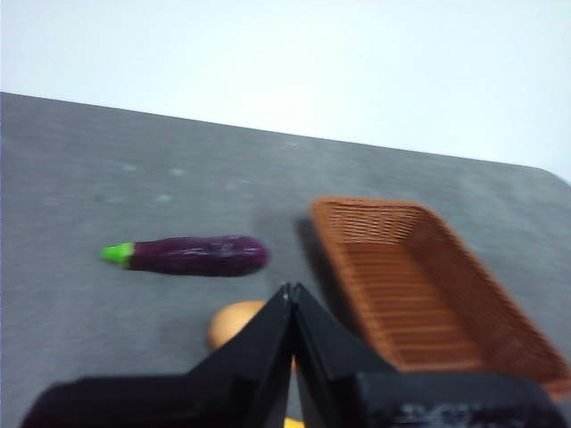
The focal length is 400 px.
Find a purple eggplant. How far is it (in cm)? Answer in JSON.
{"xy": [219, 256], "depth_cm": 42.7}
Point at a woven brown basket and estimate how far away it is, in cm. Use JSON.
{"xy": [426, 305], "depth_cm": 49.1}
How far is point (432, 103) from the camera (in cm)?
86.2
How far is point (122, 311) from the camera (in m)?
0.375
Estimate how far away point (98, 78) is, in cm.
67.4
